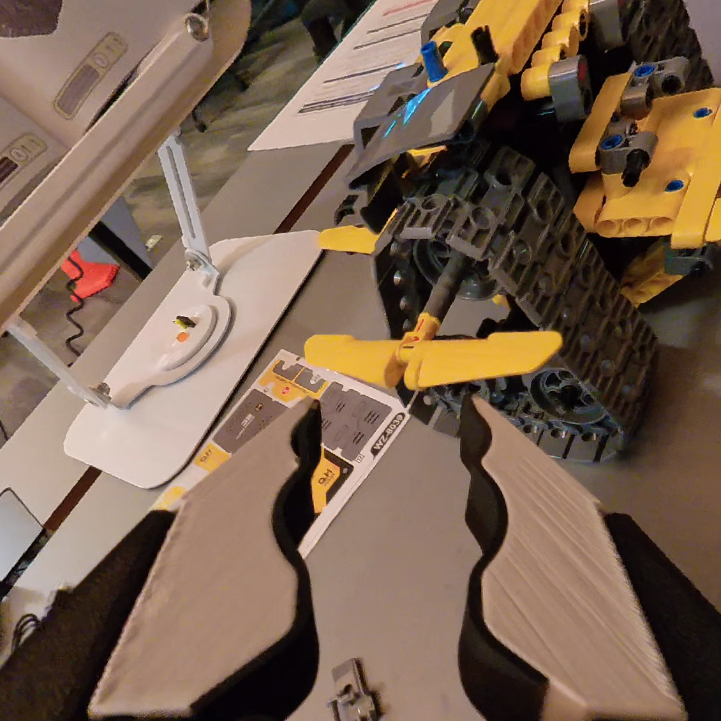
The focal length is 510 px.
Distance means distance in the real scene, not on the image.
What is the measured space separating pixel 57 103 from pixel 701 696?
318mm

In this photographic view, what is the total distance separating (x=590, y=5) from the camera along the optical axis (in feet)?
0.54

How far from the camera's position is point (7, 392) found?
2.79 m

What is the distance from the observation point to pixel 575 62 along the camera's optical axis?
14.7 cm

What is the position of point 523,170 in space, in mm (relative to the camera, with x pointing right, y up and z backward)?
(47, 50, -154)

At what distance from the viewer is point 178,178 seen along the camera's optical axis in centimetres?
37.8

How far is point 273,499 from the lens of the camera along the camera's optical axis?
0.309ft

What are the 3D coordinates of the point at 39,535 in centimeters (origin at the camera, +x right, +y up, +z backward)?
(-22.5, -12.8, -36.2)

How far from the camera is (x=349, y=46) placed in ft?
2.15

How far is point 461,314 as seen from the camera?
28.1 cm

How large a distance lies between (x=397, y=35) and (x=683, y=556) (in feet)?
1.94

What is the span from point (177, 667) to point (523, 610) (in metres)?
0.05

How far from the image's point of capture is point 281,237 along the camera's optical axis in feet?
1.45

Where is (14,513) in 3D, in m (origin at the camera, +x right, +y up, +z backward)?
(-0.262, -0.123, -0.396)

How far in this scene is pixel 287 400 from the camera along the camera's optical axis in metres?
0.31
